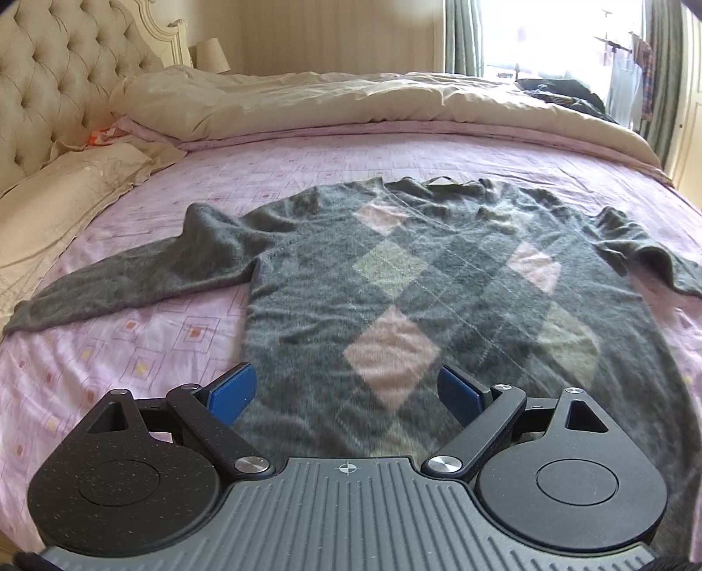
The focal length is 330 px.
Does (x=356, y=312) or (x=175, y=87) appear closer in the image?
(x=356, y=312)

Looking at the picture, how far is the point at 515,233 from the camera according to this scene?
0.322 metres

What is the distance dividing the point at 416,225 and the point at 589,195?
0.359m

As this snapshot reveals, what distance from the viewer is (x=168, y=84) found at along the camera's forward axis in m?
0.680

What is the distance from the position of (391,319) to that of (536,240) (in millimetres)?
208

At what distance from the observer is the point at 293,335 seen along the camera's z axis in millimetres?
229

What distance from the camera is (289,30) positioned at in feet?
5.618

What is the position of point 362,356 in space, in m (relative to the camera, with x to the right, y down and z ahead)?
(0.011, 0.043, 0.218)

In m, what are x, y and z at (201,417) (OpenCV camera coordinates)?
(-0.040, 0.034, 0.079)

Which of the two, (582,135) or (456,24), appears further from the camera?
(456,24)

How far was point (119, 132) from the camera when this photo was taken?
2.185 ft

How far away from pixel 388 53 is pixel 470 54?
2.126ft

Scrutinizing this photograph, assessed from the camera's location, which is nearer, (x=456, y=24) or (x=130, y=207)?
(x=130, y=207)

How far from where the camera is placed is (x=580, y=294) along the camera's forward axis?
0.809ft

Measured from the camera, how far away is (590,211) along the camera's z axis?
1.249ft

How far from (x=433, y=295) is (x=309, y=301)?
0.100 metres

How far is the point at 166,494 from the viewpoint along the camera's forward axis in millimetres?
46

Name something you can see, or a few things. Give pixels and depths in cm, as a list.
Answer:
- pink bedsheet (132, 352): 23.1 cm
- grey sweater (395, 286): 26.8 cm
